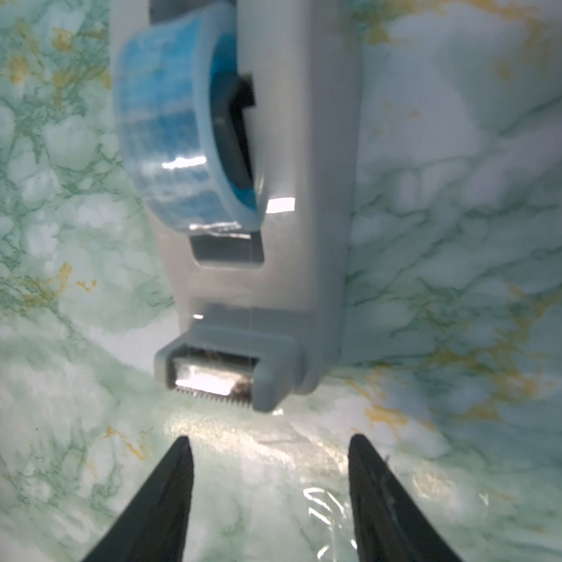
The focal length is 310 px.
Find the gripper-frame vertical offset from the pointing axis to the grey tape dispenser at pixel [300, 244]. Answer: 2.3in up
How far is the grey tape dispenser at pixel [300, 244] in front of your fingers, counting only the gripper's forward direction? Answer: 0.4in
